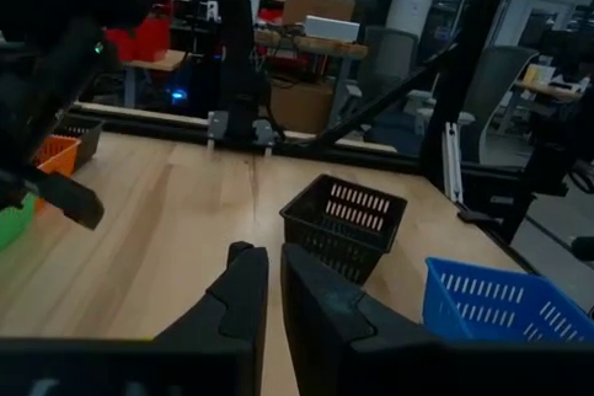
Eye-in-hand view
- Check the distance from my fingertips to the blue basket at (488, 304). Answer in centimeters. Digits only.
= 35.1
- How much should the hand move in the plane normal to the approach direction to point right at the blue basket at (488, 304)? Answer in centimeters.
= 21.9 right / 16.6 down
